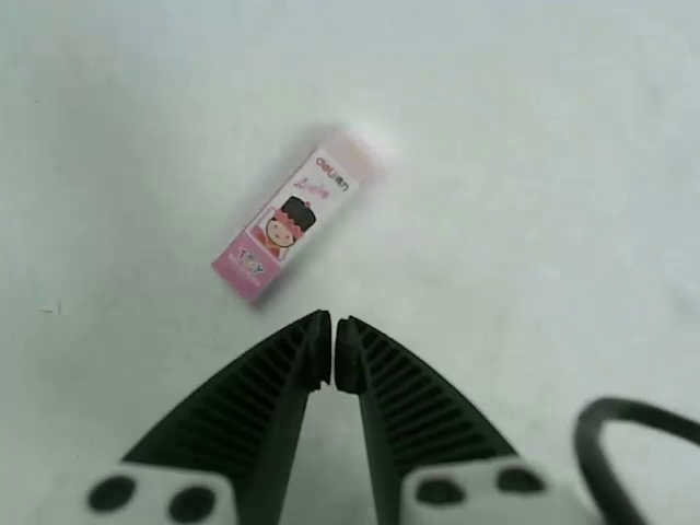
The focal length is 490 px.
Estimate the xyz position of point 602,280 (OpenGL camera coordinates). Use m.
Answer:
(0.073, -0.005, -0.149)

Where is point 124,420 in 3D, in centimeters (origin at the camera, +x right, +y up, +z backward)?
(-9.1, -6.1, -19.1)

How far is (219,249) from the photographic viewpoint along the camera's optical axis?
0.17m

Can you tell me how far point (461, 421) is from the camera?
0.09 m

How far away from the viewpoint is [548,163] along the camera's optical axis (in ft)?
0.47

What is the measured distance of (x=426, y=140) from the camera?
14.6 cm

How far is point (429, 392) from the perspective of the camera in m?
0.10

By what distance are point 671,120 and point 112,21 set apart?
16.5 centimetres

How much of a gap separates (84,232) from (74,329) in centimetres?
3.8

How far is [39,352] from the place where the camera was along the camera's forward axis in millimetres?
189

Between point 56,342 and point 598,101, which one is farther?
point 56,342

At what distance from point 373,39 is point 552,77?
0.05 m

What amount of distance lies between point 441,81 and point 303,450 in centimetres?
13.6

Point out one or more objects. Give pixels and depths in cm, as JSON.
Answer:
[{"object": "pink eraser", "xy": [287, 226], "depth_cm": 16.1}]

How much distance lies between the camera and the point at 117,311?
7.07 inches

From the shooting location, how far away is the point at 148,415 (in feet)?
0.62
